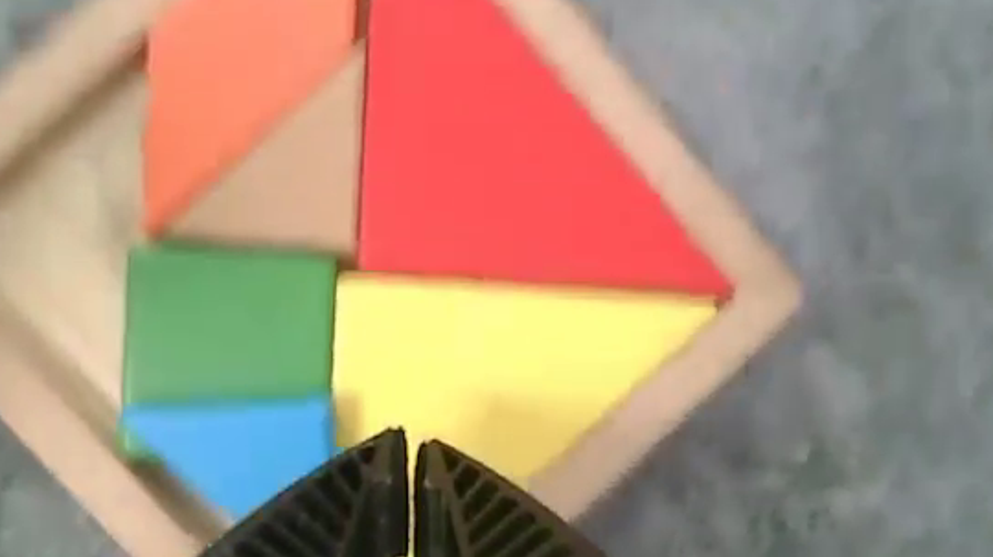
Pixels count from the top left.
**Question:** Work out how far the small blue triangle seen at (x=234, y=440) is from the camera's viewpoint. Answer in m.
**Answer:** About 0.146 m

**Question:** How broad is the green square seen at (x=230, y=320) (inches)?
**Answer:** About 1.4 in

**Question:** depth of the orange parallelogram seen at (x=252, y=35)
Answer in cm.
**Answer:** About 14.5 cm

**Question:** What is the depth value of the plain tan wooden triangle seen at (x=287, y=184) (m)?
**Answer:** About 0.146 m

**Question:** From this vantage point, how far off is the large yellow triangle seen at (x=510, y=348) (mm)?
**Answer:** About 152 mm

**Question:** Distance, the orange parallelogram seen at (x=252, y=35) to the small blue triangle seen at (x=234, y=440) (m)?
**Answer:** About 0.070 m

